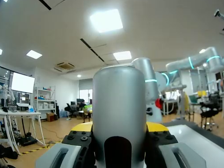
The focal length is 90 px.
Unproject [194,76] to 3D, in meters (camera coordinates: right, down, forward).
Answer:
(4.834, -0.428, 3.955)

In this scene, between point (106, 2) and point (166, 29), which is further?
point (166, 29)

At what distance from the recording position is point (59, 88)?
4.897 meters

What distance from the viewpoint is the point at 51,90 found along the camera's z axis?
420.3 centimetres

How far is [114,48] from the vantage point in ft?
9.595

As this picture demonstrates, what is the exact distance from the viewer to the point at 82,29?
1936 mm

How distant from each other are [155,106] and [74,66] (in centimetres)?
437.3

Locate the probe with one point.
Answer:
(119,114)

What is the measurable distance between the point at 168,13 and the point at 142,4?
0.625 m

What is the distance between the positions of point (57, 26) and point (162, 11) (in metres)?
2.357

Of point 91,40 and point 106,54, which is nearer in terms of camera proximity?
point 91,40

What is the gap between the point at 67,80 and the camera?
5.492 meters

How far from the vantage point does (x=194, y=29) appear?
1470mm

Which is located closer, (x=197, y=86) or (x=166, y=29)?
(x=166, y=29)

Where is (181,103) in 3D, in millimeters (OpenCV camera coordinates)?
(1641, 474, 1776)

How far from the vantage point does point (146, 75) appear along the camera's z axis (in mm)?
360

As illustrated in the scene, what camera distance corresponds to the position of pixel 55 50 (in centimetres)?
262.9

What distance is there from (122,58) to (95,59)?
1.093m
